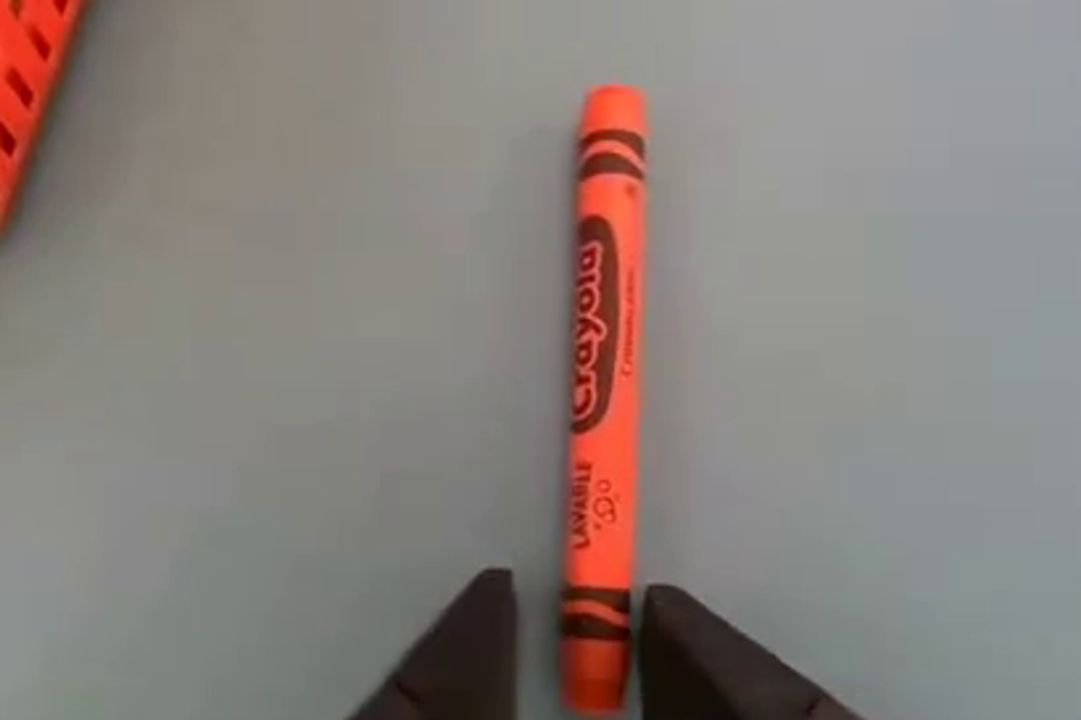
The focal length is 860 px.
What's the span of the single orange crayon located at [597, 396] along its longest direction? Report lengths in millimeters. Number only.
83

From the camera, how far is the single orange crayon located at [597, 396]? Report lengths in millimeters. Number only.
109

